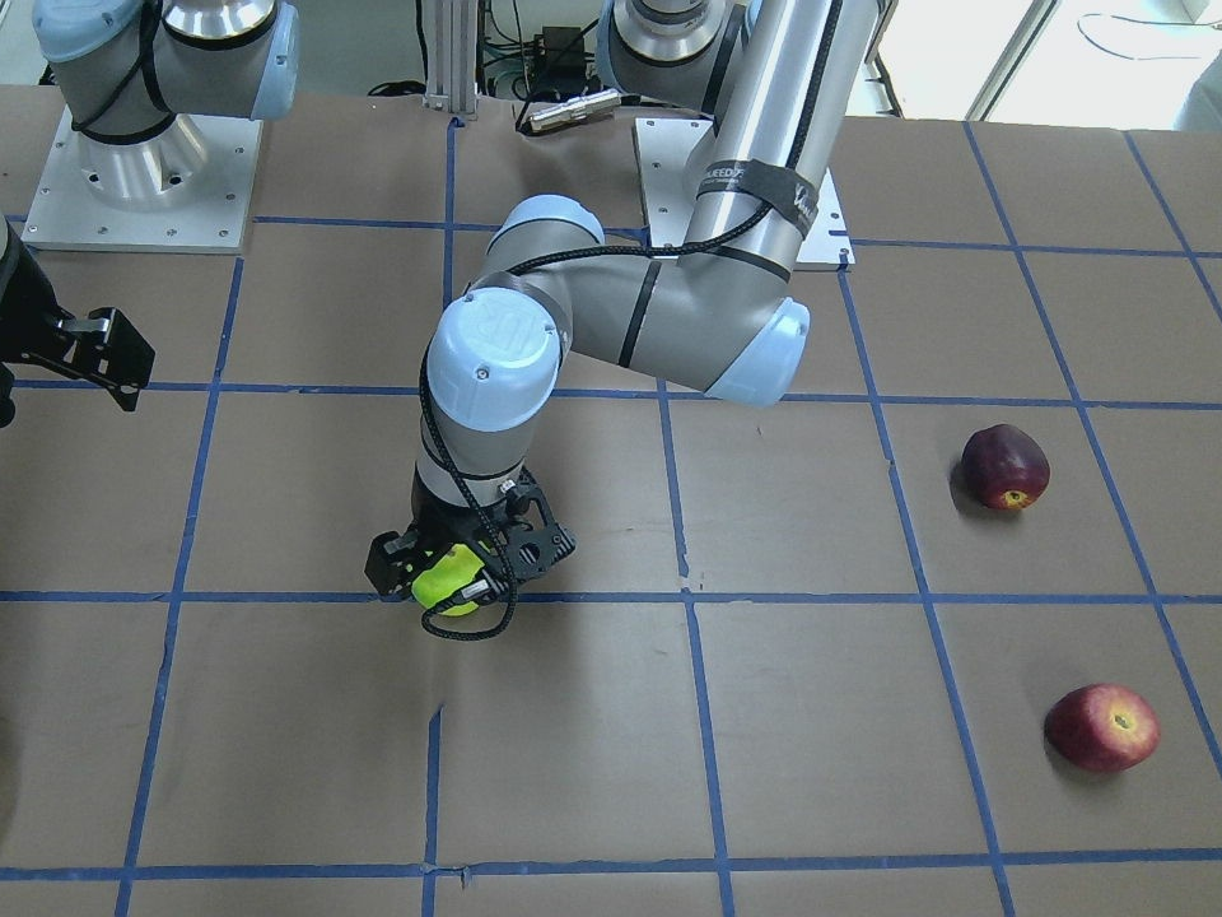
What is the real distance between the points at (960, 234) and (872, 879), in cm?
79.1
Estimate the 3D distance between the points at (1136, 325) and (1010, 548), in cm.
38.2
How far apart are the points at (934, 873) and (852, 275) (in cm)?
66.9
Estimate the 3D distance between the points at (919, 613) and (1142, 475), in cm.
32.4
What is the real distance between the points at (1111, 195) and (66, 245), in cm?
132.4
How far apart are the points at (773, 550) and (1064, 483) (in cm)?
33.7
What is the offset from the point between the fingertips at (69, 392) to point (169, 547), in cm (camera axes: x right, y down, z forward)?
-1.1, 13.3, 21.9
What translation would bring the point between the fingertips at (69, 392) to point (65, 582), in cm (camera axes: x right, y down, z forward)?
-10.0, 16.4, 19.4
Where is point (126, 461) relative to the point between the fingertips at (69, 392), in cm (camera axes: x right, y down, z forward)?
-7.1, 4.9, 26.0
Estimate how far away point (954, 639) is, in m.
0.856
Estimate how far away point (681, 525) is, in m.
0.904
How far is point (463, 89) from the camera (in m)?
1.166
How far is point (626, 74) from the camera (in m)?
0.982
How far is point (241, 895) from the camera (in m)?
0.717
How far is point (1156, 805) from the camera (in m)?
0.788
